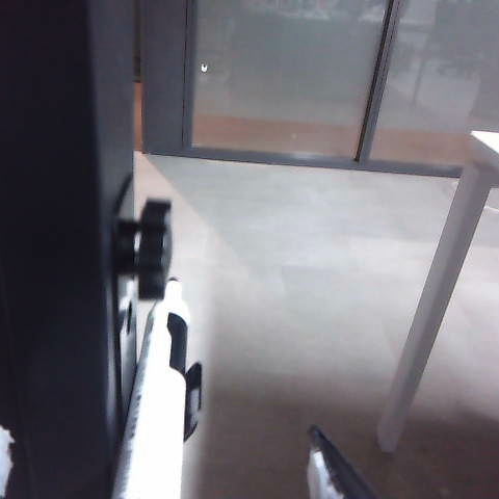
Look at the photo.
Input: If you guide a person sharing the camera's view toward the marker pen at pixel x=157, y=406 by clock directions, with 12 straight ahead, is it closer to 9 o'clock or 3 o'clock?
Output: 9 o'clock
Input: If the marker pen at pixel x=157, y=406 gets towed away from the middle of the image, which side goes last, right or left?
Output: right
